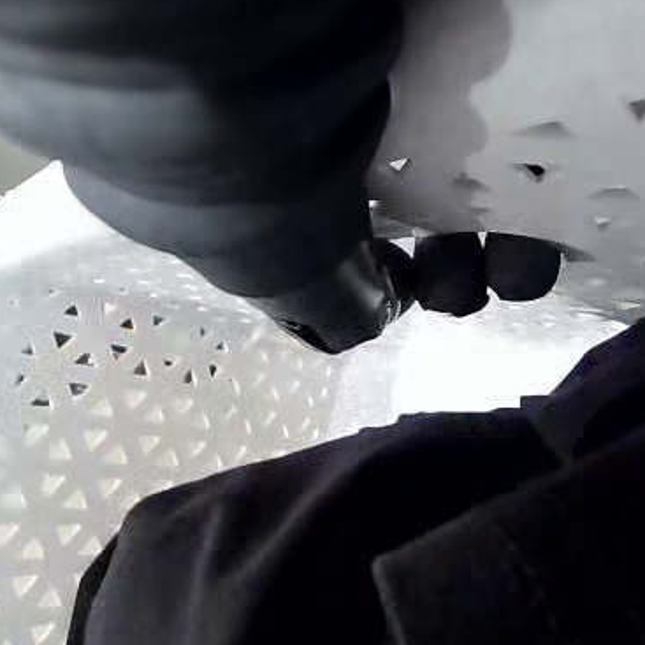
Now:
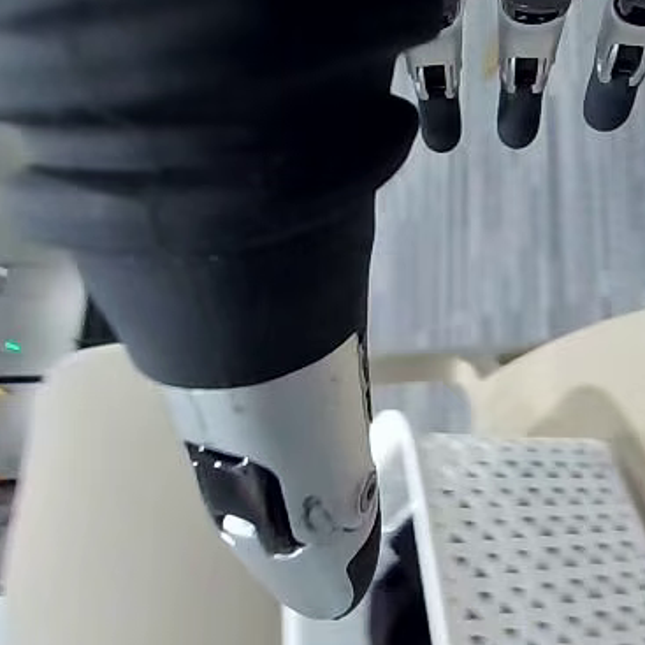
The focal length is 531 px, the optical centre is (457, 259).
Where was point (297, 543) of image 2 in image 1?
moved
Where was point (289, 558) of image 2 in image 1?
moved
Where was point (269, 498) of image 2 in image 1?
on the gripper
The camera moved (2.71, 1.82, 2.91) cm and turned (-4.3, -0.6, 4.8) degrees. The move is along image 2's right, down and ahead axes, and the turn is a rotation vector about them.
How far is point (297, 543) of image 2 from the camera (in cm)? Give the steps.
Same point in image 1: it moved, so can't triangulate
Depth ≈ 8.1 cm
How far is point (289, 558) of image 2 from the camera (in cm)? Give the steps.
Same point in image 1: it moved, so can't triangulate
Depth ≈ 8.1 cm
